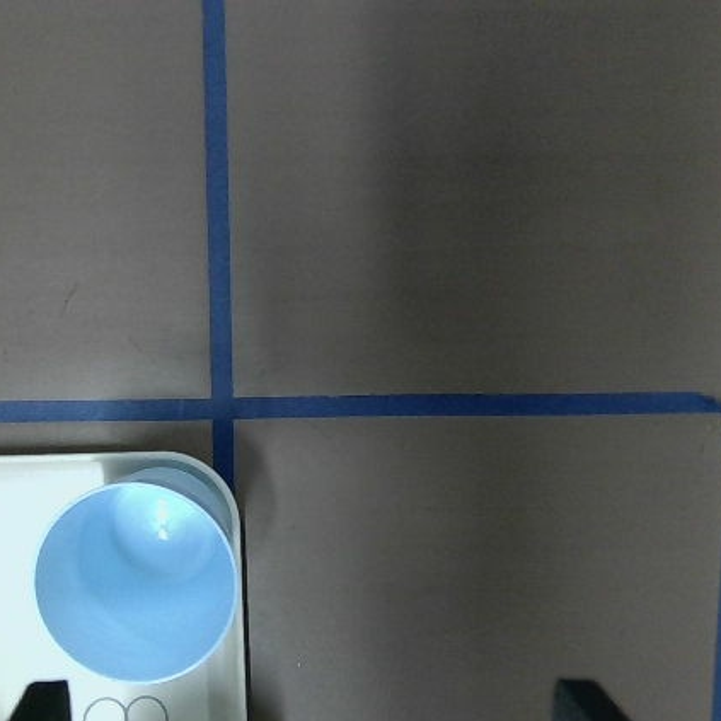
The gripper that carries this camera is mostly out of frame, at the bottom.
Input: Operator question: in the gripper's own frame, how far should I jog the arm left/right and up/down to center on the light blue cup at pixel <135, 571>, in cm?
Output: left 7.1cm / down 4.0cm
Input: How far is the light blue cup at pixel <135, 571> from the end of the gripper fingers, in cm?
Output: ~22.0cm
